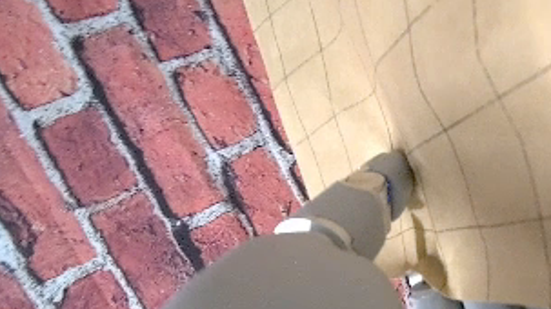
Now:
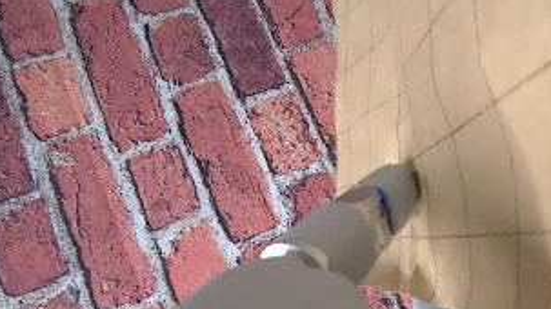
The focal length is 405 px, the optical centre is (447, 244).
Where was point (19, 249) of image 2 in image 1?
out of view
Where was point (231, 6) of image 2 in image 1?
out of view
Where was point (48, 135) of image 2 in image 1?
out of view
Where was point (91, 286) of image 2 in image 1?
out of view
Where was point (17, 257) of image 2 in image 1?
out of view
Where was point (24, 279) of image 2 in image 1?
out of view
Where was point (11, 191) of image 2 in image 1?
out of view
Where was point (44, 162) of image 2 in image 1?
out of view
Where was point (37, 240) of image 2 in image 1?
out of view
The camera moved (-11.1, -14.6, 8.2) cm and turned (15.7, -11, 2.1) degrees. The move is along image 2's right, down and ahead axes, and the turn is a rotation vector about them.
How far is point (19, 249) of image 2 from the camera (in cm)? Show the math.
Same point in image 1: out of view, so can't triangulate
Depth ~ 40.6 cm
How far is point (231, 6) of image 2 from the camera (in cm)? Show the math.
Same point in image 1: out of view, so can't triangulate
Depth ~ 48.9 cm
